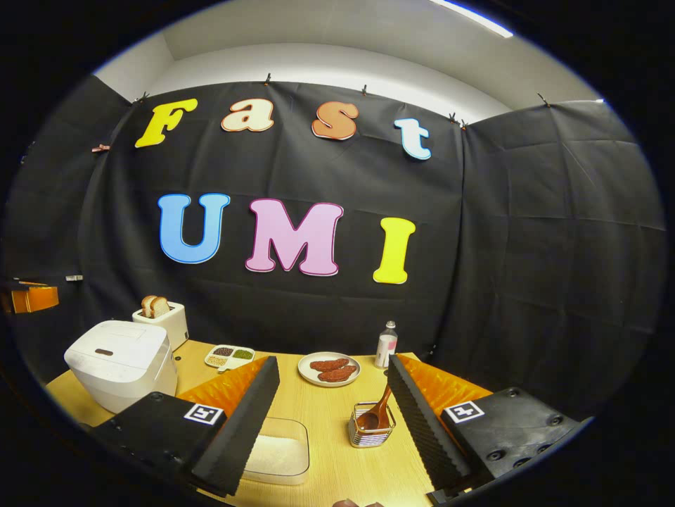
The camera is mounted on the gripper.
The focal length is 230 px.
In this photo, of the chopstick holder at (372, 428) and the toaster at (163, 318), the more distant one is the toaster.
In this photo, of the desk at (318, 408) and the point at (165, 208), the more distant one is the point at (165, 208).
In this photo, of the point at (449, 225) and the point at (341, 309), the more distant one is the point at (449, 225).
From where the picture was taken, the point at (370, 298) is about 94.5 centimeters away.
